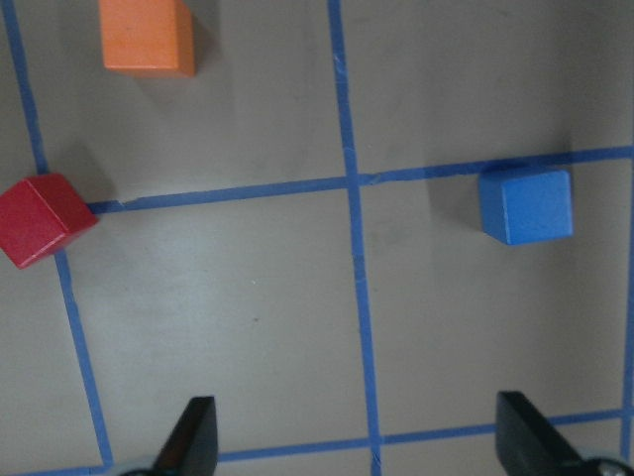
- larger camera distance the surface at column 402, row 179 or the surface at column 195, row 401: surface at column 402, row 179
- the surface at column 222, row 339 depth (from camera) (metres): 0.401
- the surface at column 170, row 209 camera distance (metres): 0.376
